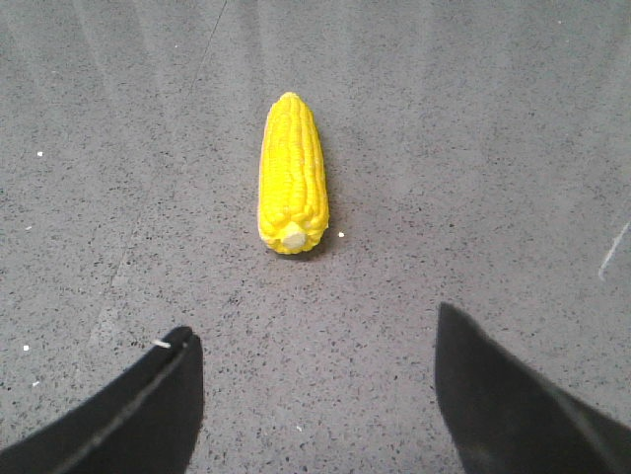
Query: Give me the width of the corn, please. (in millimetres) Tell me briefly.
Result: Best guess: 46 mm.
